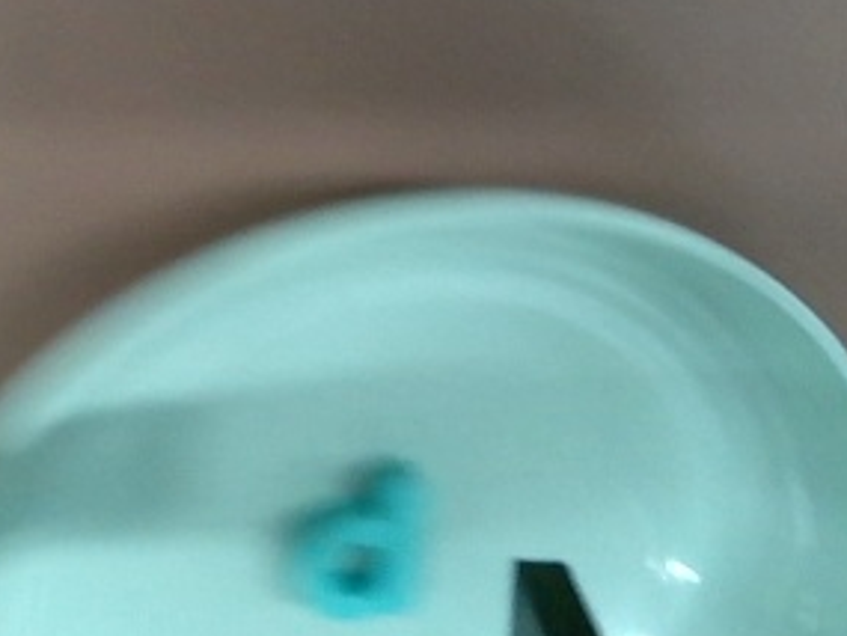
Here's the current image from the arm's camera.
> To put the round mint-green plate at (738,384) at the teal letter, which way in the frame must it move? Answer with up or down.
Down.
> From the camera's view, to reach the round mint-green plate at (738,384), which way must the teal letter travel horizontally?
Right.
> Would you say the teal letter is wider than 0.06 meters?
No.
